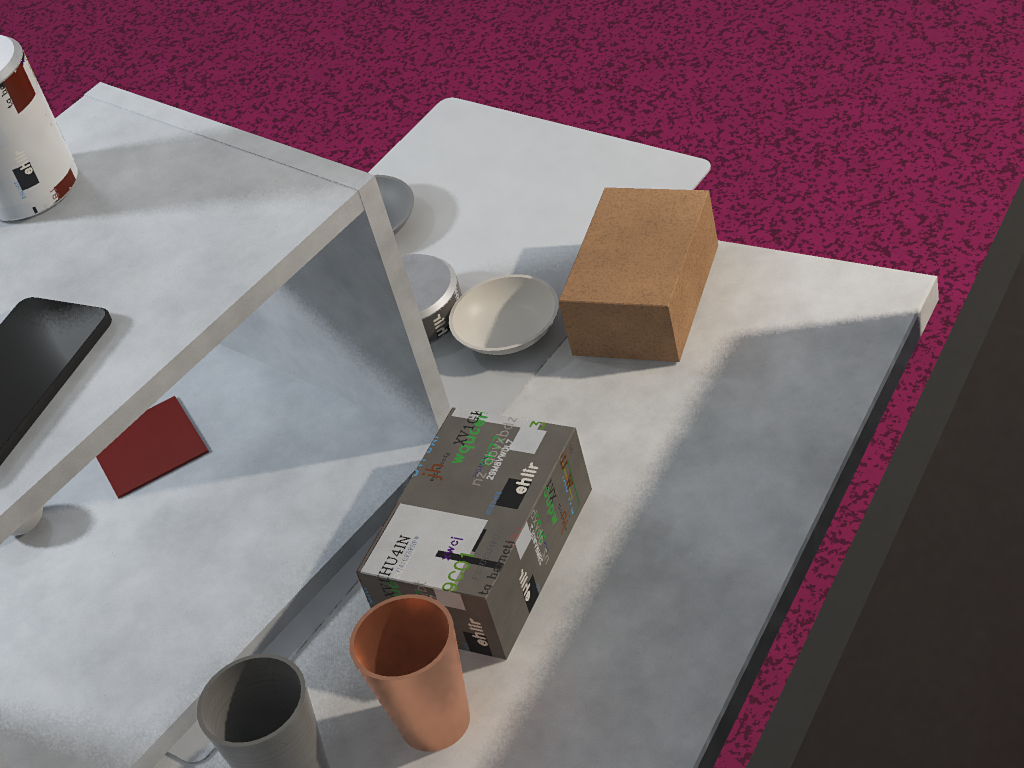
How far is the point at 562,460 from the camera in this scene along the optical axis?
129.0cm

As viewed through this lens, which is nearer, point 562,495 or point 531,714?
point 531,714

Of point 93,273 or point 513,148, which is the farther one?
point 513,148

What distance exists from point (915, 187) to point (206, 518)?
1.361 m

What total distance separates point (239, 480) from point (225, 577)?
96 millimetres

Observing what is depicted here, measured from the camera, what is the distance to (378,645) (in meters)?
1.198

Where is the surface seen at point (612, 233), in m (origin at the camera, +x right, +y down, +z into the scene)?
(0.079, -0.118, 1.455)

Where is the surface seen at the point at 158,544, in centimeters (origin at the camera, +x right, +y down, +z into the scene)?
(-26.2, 11.9, 137.4)

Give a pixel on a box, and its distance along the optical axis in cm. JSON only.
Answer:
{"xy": [481, 524], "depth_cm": 125.5}

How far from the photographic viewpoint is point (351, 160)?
2.761 meters

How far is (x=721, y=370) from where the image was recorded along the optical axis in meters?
1.409

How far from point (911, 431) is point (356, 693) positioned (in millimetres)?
445

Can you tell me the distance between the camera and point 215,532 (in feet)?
4.496

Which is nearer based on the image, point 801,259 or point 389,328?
point 389,328

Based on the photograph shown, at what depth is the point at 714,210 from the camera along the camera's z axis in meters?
2.503

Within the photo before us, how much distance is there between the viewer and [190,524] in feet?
4.533

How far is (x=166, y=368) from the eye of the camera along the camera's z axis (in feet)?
3.735

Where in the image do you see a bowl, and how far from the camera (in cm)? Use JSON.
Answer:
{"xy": [504, 314], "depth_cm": 149.8}

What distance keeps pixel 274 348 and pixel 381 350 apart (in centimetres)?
14.5
